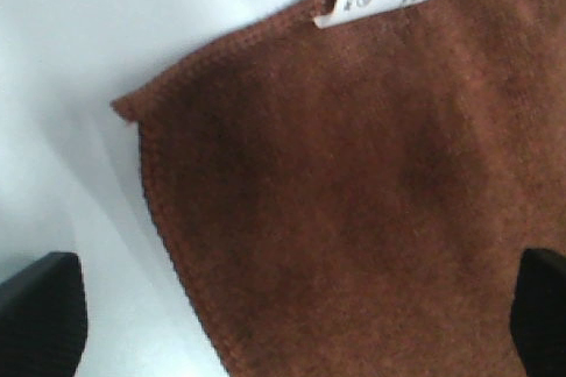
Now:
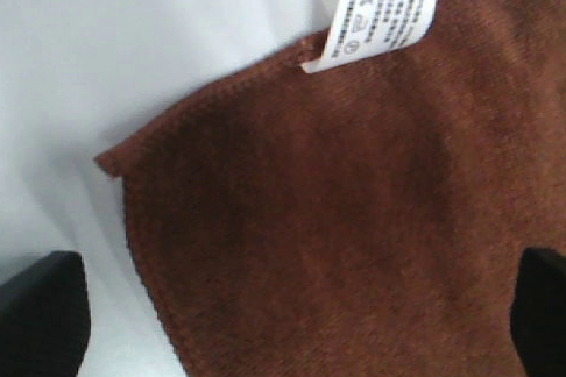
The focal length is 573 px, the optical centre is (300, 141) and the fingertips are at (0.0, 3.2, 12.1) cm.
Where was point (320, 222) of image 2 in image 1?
[333, 180]
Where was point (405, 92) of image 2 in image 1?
[418, 50]
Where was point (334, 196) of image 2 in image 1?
[347, 153]
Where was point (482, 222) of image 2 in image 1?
[496, 185]
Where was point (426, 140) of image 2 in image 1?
[439, 99]
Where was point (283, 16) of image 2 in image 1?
out of view
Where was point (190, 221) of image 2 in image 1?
[204, 173]
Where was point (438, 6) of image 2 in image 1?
out of view
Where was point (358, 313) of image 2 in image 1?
[370, 273]
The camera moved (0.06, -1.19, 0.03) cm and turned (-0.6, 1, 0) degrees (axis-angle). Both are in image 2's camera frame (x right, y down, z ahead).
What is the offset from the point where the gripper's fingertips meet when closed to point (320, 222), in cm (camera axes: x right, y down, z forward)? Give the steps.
Match in image 1: (333, 180)
Lens distortion: small
Corrected for the turn = (333, 180) rotated by (0.6, -1, 0) degrees = (323, 174)
Disparity in y = 174 - 222 = -48 px
Pixels from centre = 174 - 141 = 33 px
Depth = (focal length × move down - pixels from centre × move ahead) / disparity = (573 × (-1.19) - 33 × 0.03) / (-48) = (-681.87 - 0.99) / (-48) = -682.86 / (-48) = 14.2 cm
Right of the camera = (x - centre x) × depth / focal length = (320 - 300) × 14.2 / 573 = 0.5 cm
Down from the camera = (y - centre y) × depth / focal length = (222 - 141) × 14.2 / 573 = 2.0 cm
From the fingertips = (right, down, depth) - fingertips = (0.5, 2.0, 14.2) - (0.0, 3.2, 12.1) = (0.5, -1.2, 2.1) cm
Between the fingers? no
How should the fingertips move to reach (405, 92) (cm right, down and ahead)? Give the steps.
Match in image 1: (418, 50)
Lens distortion: small
Corrected for the turn = (418, 50) rotated by (0.6, -1, 0) degrees = (408, 44)
Disparity in y = 44 - 92 = -48 px
Pixels from centre = 44 - 141 = -97 px
Depth = (focal length × move down - pixels from centre × move ahead) / disparity = (573 × (-1.19) - (-97) × 0.03) / (-48) = (-681.87 - (-2.91)) / (-48) = -678.96 / (-48) = 14.1 cm
Right of the camera = (x - centre x) × depth / focal length = (405 - 300) × 14.1 / 573 = 2.6 cm
Down from the camera = (y - centre y) × depth / focal length = (92 - 141) × 14.1 / 573 = -1.2 cm
From the fingertips = (right, down, depth) - fingertips = (2.6, -1.2, 14.1) - (0.0, 3.2, 12.1) = (2.6, -4.4, 2.0) cm
Between the fingers? no
